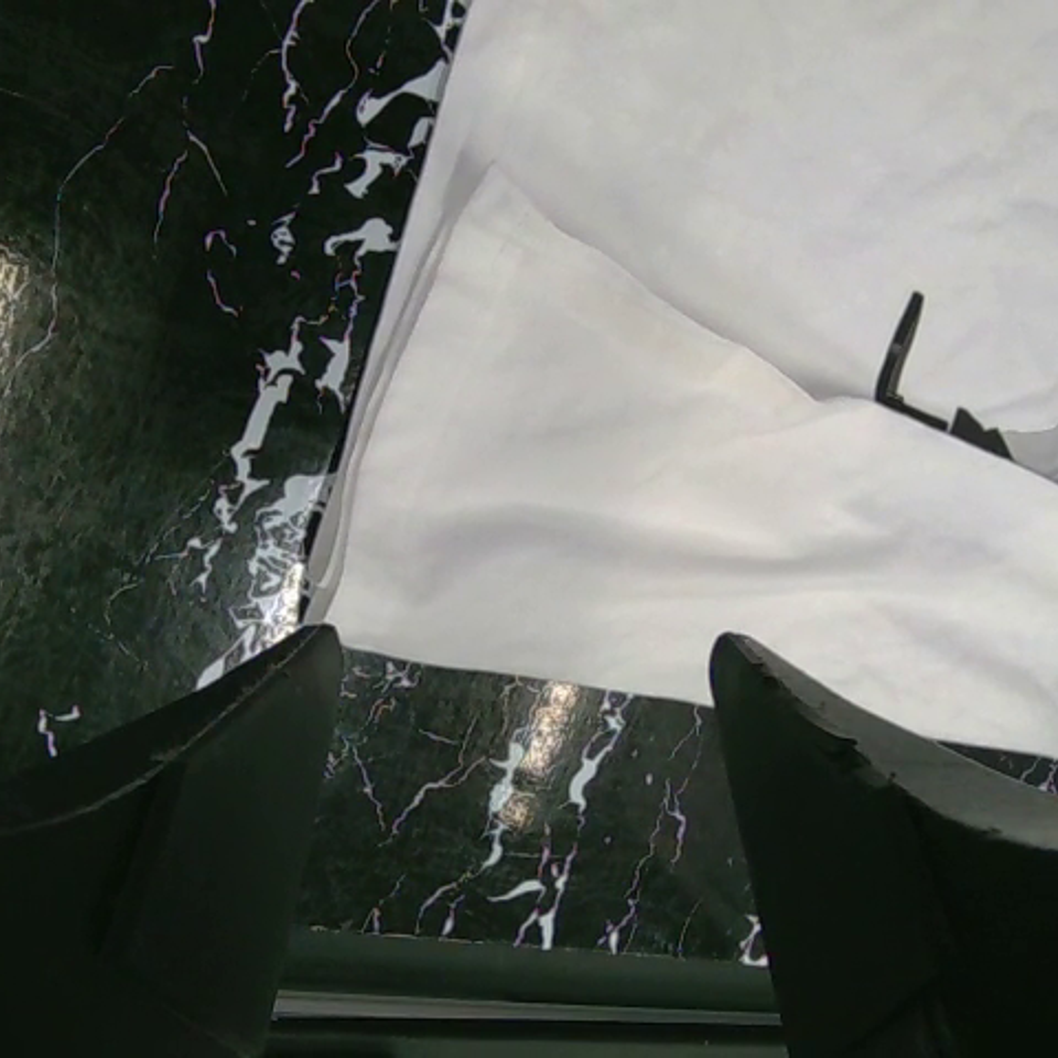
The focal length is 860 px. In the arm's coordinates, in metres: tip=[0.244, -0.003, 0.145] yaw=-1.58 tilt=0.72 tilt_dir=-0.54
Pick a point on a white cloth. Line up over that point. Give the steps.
White cloth: at (594, 486)
Spot straight below the gripper: (357, 497)
Error right in the picture ≈ 0.079 m
Error up in the picture ≈ -0.001 m
Picture right, in the arm's axes = (cos(yaw), sin(yaw)) = (cos(-1.58), sin(-1.58)) = (-0.009, -1.000)
Picture up, in the arm's axes = (-sin(yaw), cos(yaw)) = (1.000, -0.009)
Move = error right · picture right + error up · picture up = 0.079 · (-0.009, -1.000) + (-0.001) · (1.000, -0.009) = (-0.002, -0.079) m
Target = tip + move = (0.244, -0.003) + (-0.002, -0.079) = (0.242, -0.082) m
Distance to move = √((-0.002)² + (-0.079)²) = 0.079 m
Lined up before the move (within 0.02 m)? 0.079 ≥ 0.02, so no
